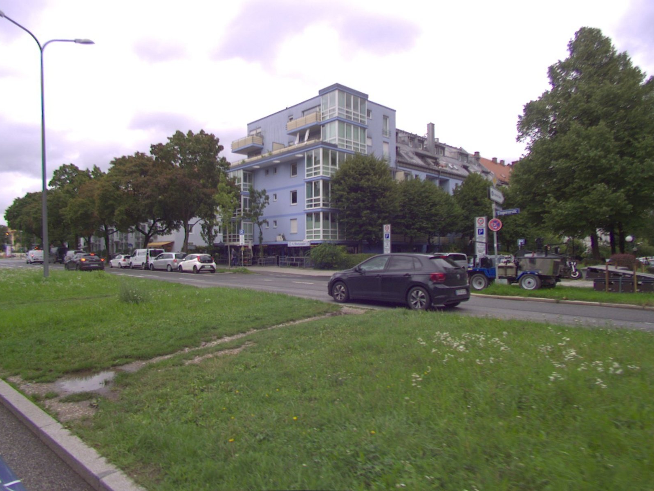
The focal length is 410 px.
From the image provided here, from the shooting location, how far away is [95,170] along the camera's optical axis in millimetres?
56689

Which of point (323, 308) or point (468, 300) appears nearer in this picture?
point (468, 300)

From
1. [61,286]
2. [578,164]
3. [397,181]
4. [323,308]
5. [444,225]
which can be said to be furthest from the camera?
[397,181]

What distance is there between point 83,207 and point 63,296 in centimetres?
4285

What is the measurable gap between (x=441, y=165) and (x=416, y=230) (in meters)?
14.5

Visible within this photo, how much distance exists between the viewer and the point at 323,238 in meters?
36.0

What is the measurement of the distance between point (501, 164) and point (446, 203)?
137 feet

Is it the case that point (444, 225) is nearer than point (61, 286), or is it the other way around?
point (61, 286)

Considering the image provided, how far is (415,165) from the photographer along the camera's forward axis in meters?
47.5

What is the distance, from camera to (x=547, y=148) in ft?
94.9

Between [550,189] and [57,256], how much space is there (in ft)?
216

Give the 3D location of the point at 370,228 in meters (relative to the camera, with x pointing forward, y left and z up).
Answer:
(34.58, -3.63, 1.39)

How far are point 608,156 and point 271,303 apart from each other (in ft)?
81.8

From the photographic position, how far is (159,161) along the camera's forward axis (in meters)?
37.6

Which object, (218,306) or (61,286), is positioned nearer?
(218,306)

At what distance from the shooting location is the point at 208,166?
38.3 metres

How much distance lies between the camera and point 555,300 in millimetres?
12719

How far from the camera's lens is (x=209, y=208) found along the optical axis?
39278mm

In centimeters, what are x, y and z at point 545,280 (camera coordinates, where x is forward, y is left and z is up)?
(1480, -763, -119)

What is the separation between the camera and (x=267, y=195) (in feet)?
143

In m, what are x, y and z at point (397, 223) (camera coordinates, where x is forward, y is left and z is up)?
(41.29, -6.96, 2.13)

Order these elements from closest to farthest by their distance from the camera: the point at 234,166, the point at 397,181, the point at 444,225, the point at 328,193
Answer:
the point at 328,193
the point at 444,225
the point at 397,181
the point at 234,166

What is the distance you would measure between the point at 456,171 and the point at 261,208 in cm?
2893
